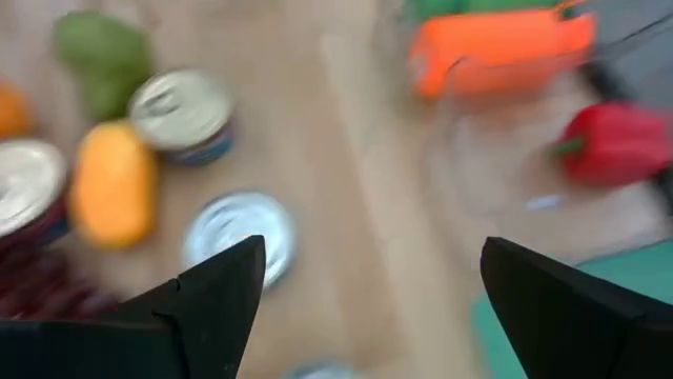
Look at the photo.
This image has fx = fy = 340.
Of the point at (x=227, y=80) and the point at (x=97, y=131), which is a longer way from the camera?
a. the point at (x=227, y=80)
b. the point at (x=97, y=131)
Answer:
a.
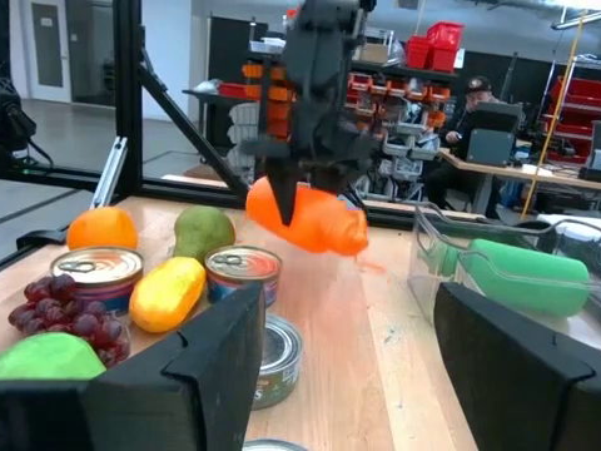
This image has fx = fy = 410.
Of the point at (x=357, y=25) and the point at (x=80, y=48), which is a longer way from the camera?
a. the point at (x=80, y=48)
b. the point at (x=357, y=25)
Answer:
a.
